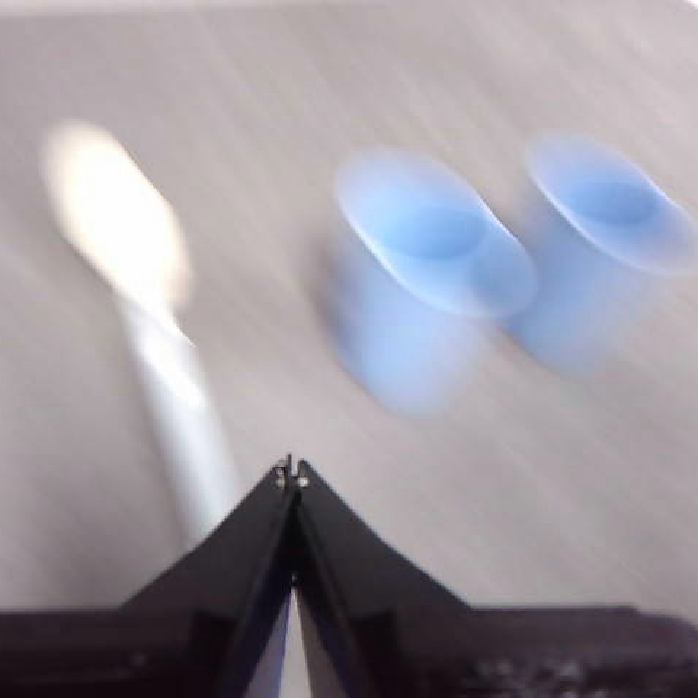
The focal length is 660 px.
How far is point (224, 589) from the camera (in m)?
0.08
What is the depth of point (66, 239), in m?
0.46
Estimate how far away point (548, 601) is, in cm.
34.0
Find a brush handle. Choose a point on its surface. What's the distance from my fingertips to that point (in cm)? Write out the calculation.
Where the fingertips would meet: at (291, 483), depth ≈ 13.3 cm
Brush handle: at (201, 473), depth ≈ 34.2 cm
Forward = object depth - fingertip depth = 34.2 - 13.3 = 20.9 cm
Right of the fingertips ≈ -4.7 cm
Down from the fingertips ≈ 3.7 cm
Total distance = sqrt(forward^2 + right^2 + down^2) = sqrt(20.9^2 + (-4.7)^2 + 3.7^2) = 21.7 cm
